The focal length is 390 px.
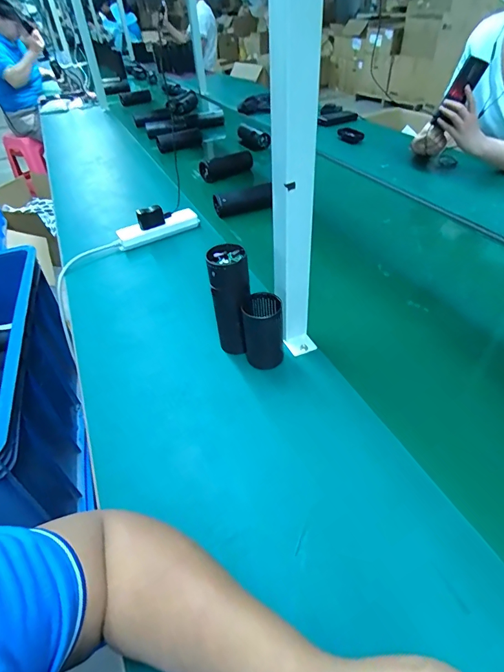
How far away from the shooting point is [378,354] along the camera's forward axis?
0.821m

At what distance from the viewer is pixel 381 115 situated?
190.9 cm

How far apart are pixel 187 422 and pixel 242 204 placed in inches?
24.40

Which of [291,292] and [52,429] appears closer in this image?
[291,292]

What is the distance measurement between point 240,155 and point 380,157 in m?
0.433

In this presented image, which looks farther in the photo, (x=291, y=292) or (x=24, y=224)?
(x=24, y=224)

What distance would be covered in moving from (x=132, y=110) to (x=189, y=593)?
2.310 meters

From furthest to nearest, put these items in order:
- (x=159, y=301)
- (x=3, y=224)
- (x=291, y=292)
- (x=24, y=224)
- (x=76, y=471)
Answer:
(x=24, y=224)
(x=3, y=224)
(x=76, y=471)
(x=159, y=301)
(x=291, y=292)

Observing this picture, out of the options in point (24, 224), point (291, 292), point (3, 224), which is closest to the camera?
point (291, 292)

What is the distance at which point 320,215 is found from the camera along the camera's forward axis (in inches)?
45.24

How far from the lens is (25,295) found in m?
0.720

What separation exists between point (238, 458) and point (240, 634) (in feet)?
0.708

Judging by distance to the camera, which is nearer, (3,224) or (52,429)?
(52,429)

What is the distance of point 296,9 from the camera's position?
341 millimetres

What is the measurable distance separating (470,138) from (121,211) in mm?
907

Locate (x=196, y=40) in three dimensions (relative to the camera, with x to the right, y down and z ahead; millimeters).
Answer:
(-293, -1554, 1981)

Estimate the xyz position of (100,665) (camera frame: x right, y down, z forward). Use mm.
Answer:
(-132, 287, 342)

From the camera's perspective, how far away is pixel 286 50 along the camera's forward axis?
36.5 cm

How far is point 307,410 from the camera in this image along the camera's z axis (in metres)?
0.493

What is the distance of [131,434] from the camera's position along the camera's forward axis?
1.691 ft

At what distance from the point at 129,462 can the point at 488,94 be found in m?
1.259

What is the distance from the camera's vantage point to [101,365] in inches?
24.16

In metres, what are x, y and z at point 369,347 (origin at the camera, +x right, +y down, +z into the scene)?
(0.249, 0.025, 0.824)
